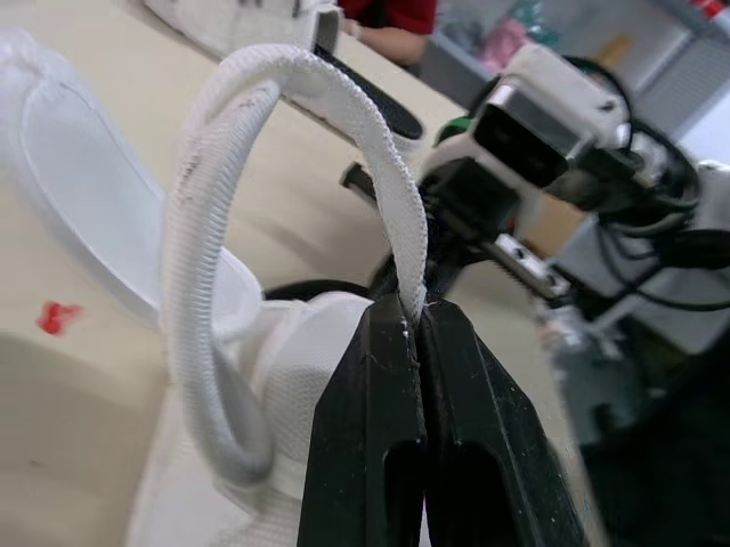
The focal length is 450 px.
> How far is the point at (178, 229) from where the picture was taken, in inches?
2.4 inches.
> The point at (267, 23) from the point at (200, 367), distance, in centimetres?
33.6 centimetres.
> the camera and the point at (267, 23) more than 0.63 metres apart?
No.
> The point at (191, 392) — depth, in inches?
2.5 inches.
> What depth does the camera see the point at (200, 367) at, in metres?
0.063 metres.
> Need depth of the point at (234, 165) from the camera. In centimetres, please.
6.3 centimetres.
